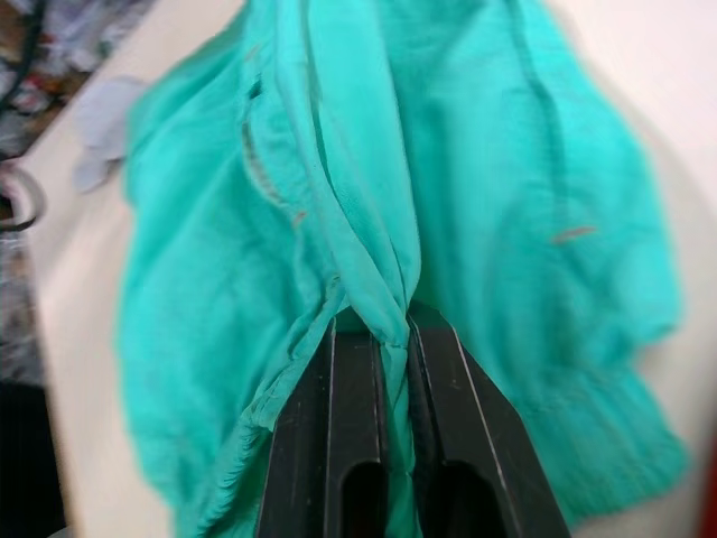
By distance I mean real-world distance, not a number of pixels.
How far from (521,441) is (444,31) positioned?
144mm

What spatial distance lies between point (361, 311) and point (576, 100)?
0.339 ft

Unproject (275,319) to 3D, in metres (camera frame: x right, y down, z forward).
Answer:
(-0.028, 0.018, 0.148)

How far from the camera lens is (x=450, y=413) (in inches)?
2.48

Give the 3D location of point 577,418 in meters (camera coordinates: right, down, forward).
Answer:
(0.046, 0.032, 0.092)

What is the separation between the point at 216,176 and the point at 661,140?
0.167 metres

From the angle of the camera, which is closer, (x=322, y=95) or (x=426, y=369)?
(x=426, y=369)

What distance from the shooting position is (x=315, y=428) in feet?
0.202

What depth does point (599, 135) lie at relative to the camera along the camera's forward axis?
0.125 metres

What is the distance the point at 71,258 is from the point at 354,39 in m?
0.321

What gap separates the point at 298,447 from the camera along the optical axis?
60 millimetres

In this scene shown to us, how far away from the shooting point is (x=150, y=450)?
0.168m

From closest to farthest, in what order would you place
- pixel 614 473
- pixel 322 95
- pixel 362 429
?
1. pixel 362 429
2. pixel 614 473
3. pixel 322 95

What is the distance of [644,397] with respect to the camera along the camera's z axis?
9.2 centimetres

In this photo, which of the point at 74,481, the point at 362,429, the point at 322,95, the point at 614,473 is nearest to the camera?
the point at 362,429

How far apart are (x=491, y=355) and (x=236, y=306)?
9.6cm

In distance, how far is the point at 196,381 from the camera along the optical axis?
161 millimetres

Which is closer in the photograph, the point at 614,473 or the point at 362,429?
the point at 362,429

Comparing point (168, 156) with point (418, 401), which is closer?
point (418, 401)

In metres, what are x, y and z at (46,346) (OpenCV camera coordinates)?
(-0.217, 0.056, 0.306)

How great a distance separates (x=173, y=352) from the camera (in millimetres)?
171

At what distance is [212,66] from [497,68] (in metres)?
0.175

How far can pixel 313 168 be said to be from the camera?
0.107 metres
